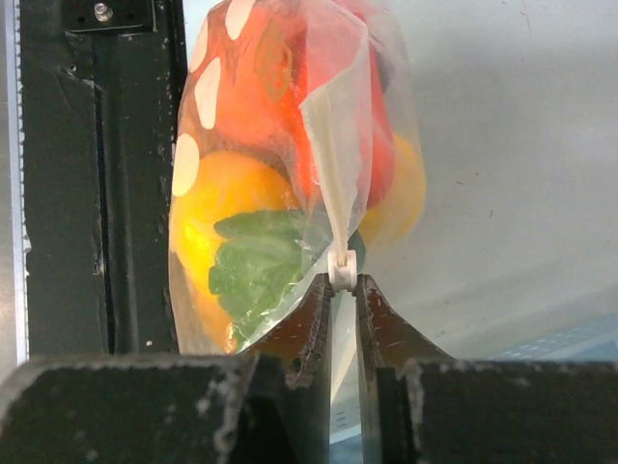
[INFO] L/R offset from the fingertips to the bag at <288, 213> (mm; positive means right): -25
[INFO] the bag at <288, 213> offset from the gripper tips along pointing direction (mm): 38
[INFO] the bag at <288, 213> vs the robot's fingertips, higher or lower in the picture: higher
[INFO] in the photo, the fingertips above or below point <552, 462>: above
